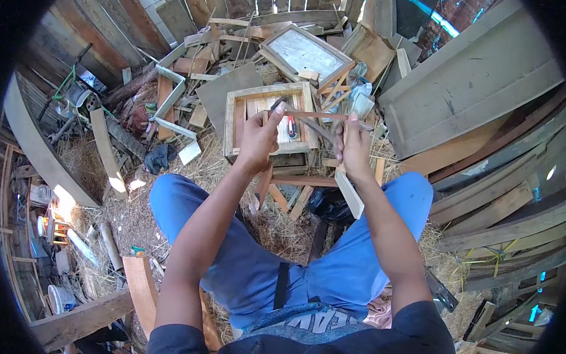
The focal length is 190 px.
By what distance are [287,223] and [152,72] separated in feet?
4.437

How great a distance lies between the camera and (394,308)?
24.4cm

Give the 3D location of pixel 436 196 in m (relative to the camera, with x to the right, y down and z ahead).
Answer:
(0.700, 0.084, 0.673)

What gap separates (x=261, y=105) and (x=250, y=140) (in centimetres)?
35.7

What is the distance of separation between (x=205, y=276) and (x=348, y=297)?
342 millimetres

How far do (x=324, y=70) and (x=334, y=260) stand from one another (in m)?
0.650

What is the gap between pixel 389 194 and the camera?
412 millimetres

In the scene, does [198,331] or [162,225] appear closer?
[198,331]

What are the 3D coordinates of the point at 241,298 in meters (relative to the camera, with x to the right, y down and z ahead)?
(-0.098, 0.283, 0.378)

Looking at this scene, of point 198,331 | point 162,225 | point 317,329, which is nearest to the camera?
point 198,331

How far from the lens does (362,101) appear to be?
829mm

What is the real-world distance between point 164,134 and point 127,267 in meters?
0.732

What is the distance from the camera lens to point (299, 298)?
1.232 feet

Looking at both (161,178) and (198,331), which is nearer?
(198,331)

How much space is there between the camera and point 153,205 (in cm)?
35.6

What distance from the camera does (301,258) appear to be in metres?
0.748

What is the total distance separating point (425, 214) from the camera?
0.362 meters

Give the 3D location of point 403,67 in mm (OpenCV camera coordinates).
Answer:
(571, -532, 678)

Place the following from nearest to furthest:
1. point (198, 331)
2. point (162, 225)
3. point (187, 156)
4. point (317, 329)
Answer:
point (198, 331) < point (317, 329) < point (162, 225) < point (187, 156)

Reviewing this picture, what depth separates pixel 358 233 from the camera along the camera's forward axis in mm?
441

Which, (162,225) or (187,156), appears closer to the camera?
(162,225)

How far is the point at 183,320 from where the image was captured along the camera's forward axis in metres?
0.203

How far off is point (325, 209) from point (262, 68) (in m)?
0.821
